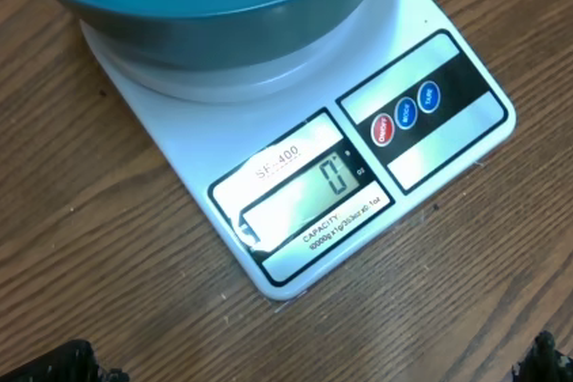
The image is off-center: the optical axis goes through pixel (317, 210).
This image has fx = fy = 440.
### where is the display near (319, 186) relative to the camera? answer as x, y, z in inches, using x right, y down, z forward.
(0.0, -0.4, 8.0)

